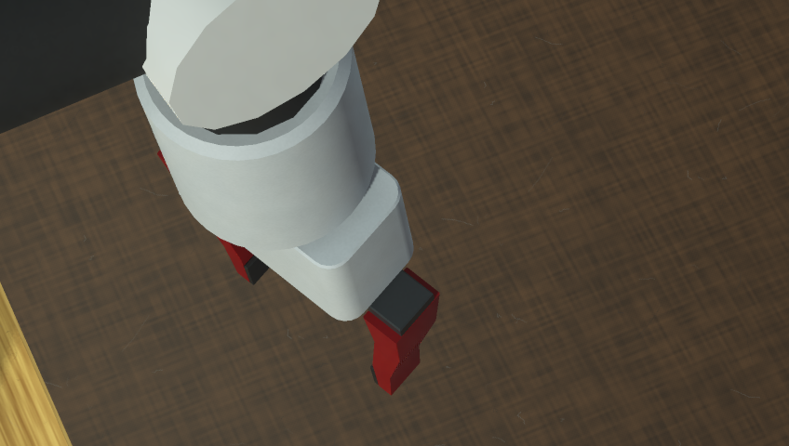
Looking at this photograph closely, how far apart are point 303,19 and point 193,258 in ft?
5.275

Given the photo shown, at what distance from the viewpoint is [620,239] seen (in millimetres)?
2367

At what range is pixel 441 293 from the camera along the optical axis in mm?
2342

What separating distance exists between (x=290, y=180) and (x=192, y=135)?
0.035 meters

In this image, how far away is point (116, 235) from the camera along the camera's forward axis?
2.361 meters

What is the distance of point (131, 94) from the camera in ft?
7.944

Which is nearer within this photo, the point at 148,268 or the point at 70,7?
the point at 70,7

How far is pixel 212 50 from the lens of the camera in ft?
2.419

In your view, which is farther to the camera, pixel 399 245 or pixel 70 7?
pixel 399 245

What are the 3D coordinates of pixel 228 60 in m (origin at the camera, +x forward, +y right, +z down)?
(0.746, -0.041, -0.040)

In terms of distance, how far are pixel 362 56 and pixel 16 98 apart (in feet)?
5.632

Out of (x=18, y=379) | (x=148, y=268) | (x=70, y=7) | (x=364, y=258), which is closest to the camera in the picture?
(x=70, y=7)

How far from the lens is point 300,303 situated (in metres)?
2.336

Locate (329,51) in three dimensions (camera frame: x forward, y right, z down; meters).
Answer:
(0.774, -0.016, -0.044)

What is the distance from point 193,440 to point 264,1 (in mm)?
1566

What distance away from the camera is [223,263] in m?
2.351

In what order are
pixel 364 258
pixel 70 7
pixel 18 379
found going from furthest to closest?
1. pixel 18 379
2. pixel 364 258
3. pixel 70 7

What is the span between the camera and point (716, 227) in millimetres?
2373

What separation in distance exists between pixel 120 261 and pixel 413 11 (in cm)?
32.3

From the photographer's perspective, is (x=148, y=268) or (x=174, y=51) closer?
(x=174, y=51)

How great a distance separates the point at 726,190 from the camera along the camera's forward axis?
7.838 ft

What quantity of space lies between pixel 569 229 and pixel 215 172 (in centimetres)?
154.5

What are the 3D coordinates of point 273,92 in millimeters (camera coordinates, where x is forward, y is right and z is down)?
(773, -31, -33)
